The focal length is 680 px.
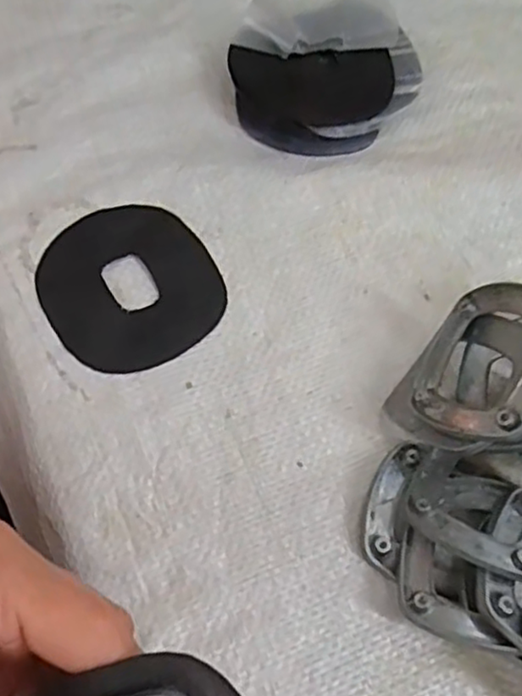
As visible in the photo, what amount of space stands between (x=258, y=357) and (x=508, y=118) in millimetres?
197

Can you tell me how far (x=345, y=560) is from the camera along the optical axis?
261mm

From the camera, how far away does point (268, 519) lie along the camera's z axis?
0.874 feet

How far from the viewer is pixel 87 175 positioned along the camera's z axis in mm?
331

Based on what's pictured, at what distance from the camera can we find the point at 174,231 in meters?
0.322

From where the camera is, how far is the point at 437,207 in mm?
332

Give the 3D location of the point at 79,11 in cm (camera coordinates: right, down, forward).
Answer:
(-10.2, -18.8, 38.1)

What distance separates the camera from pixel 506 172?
34.0cm

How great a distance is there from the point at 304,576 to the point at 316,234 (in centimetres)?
15.8

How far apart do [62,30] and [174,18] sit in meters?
0.063

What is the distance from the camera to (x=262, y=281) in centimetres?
31.6

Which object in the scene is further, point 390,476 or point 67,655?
point 390,476

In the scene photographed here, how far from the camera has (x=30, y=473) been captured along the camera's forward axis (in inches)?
11.02

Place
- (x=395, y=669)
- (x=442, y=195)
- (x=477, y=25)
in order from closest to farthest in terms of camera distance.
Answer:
(x=395, y=669) < (x=442, y=195) < (x=477, y=25)

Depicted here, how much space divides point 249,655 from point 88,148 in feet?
0.806

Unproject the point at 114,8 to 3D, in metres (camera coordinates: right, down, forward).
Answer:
(-0.084, -0.194, 0.388)

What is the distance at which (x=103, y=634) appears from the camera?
0.566 feet

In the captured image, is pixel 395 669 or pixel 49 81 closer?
pixel 395 669

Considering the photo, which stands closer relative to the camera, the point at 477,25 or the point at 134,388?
the point at 134,388

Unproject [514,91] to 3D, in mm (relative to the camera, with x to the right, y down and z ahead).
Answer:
(139, -140, 375)

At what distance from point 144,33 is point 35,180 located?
0.117m

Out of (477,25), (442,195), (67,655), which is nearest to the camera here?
(67,655)

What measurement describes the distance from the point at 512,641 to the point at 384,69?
0.275 meters
